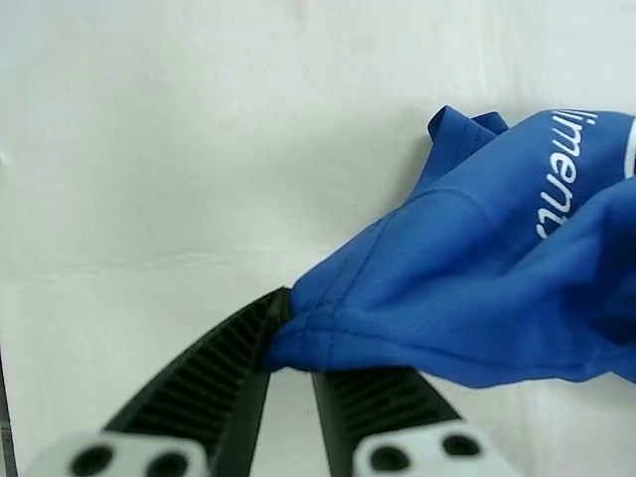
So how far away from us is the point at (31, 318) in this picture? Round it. 37cm or so.
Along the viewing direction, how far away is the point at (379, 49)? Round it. Roughly 26cm from the viewpoint.
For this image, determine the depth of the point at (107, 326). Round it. Estimated at 34cm.
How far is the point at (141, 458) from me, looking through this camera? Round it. It's 7cm away.
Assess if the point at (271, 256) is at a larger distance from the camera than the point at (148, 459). Yes.
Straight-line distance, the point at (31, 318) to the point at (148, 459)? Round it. Straight line: 37cm.
